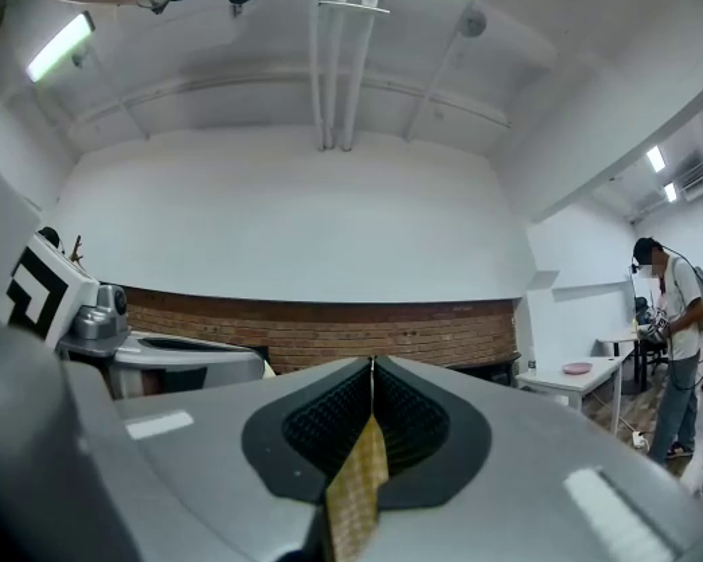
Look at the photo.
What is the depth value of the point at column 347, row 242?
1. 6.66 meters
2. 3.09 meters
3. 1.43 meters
3
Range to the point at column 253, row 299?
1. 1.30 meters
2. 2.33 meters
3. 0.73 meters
1
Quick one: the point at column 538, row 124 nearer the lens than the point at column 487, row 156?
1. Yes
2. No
1
